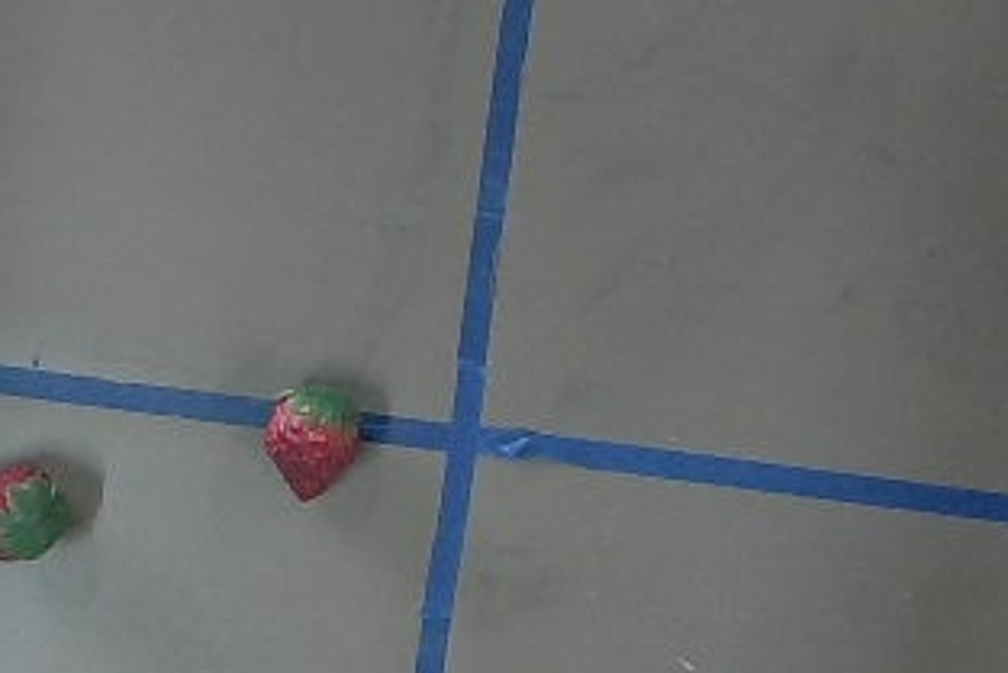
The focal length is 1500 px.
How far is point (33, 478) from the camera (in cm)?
48.9
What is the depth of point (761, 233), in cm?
50.6
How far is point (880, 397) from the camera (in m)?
0.511
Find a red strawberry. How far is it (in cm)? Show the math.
Location: (317, 426)
Edge pixels: (278, 468), (348, 398)
Size in the image = √((348 − 278)² + (468 − 398)²) = 99 px
True size ≈ 3.3 cm
Depth = focal length × true size ÷ size in the image = 1500 × 3.3 ÷ 99 = 50.0 cm
